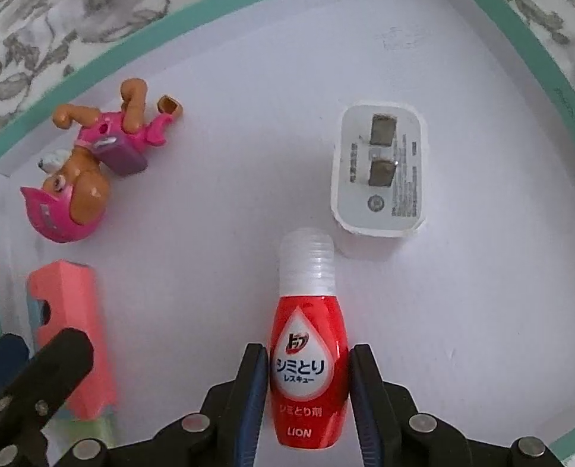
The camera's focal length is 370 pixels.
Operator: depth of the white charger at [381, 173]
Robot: approximately 9.4 centimeters
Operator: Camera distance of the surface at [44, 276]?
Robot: approximately 13.4 centimeters
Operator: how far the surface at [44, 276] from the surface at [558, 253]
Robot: approximately 21.9 centimeters
